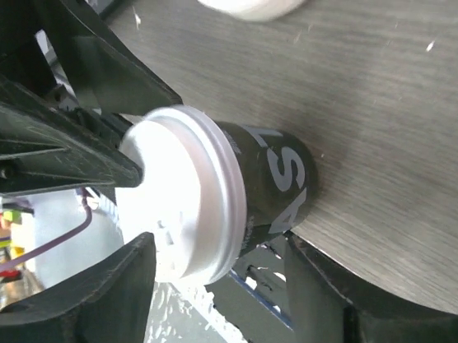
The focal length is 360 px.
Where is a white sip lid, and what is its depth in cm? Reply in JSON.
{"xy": [185, 206], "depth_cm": 14.8}
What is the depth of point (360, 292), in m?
0.087
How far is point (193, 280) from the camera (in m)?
0.162
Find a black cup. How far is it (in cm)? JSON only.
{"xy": [273, 155], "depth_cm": 18.1}
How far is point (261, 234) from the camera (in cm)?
17.6
